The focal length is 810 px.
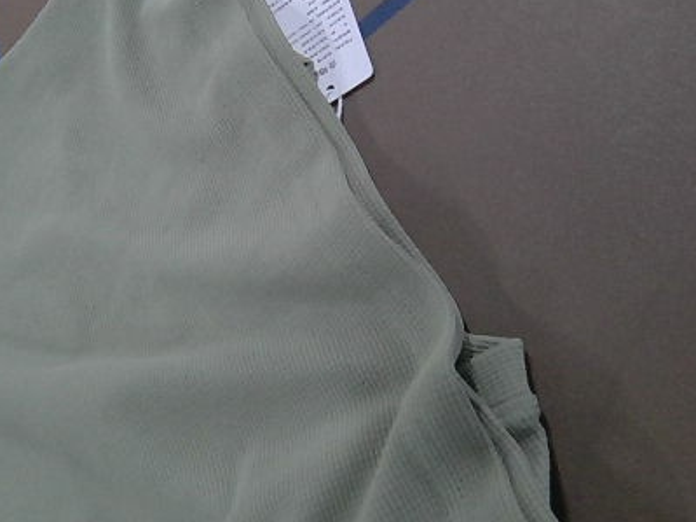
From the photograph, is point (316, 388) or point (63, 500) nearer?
point (316, 388)

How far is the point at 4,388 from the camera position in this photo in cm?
37.7

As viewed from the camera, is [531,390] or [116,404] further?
[116,404]

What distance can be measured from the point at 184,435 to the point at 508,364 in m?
0.133

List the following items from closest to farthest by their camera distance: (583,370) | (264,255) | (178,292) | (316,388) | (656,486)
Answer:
(656,486)
(583,370)
(316,388)
(264,255)
(178,292)

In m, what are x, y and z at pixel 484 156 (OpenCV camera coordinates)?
(0.048, -0.037, 0.295)

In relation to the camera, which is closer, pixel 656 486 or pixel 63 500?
pixel 656 486

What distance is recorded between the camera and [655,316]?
249 millimetres

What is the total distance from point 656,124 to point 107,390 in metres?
0.235

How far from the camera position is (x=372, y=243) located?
0.300 metres

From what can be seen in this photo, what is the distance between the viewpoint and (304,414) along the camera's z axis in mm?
296

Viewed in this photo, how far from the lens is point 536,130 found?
0.288 metres

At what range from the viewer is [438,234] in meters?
0.296

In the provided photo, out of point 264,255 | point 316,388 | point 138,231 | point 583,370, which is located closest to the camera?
point 583,370

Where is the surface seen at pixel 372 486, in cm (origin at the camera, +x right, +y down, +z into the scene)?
(0.8, 7.2, 25.9)

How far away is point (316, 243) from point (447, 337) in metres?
0.072

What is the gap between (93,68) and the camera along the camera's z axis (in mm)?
440

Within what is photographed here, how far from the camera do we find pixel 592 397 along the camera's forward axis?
0.825ft

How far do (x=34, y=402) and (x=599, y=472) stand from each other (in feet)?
0.815

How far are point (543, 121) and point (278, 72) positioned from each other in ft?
0.394

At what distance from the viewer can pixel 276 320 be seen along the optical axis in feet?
1.035

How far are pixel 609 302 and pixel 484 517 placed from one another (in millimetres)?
76

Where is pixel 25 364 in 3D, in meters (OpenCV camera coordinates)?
(-0.158, 0.050, 0.381)
